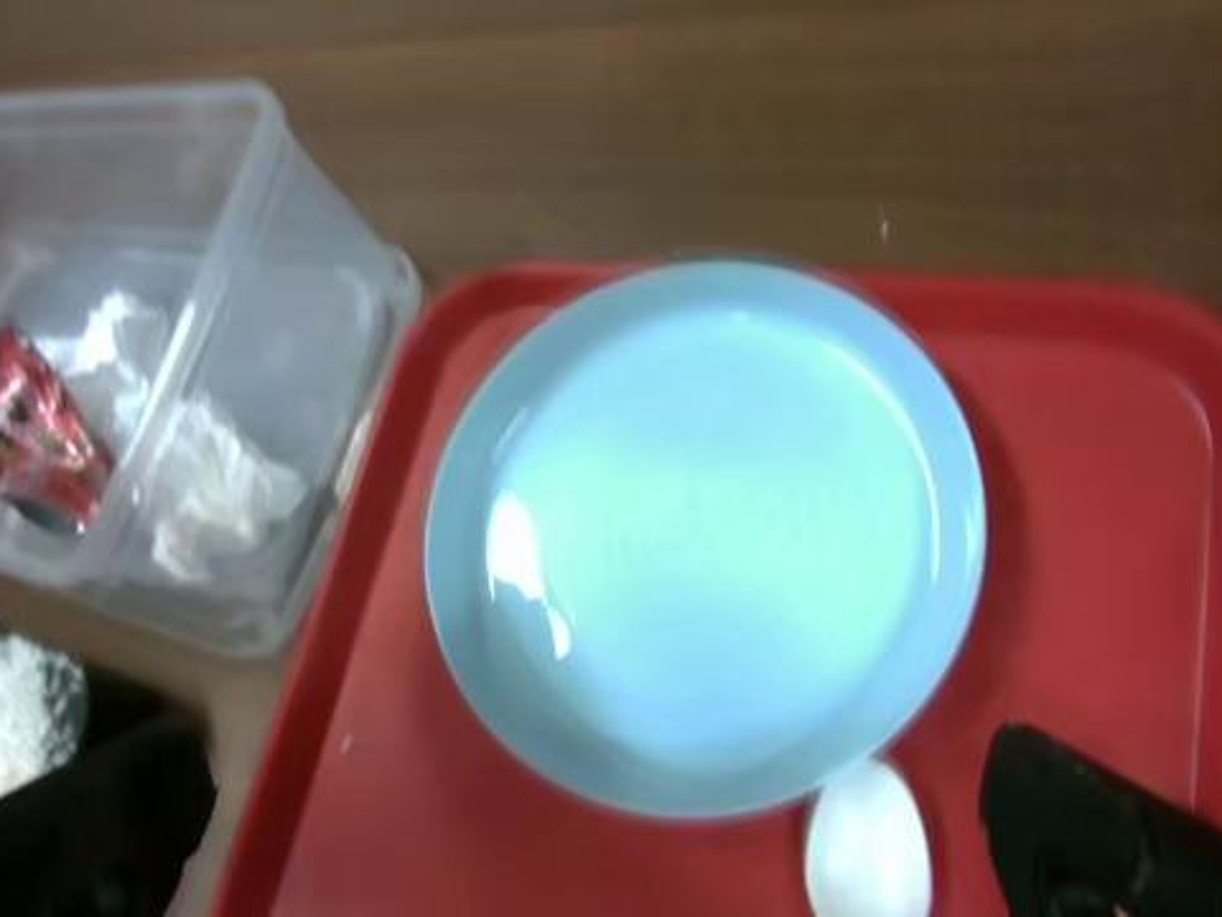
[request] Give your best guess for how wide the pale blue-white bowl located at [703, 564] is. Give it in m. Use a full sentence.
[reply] The pale blue-white bowl located at [703, 564] has a width of 0.184 m.
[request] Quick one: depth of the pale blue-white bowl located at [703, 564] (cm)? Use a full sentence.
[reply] The pale blue-white bowl located at [703, 564] appears at a camera distance of 28.1 cm.
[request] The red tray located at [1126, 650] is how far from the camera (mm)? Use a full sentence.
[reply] Seen from the camera, the red tray located at [1126, 650] lies at a depth of 232 mm.
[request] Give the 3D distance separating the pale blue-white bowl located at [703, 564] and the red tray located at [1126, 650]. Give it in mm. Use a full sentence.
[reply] The distance from the pale blue-white bowl located at [703, 564] to the red tray located at [1126, 650] is 125 mm.
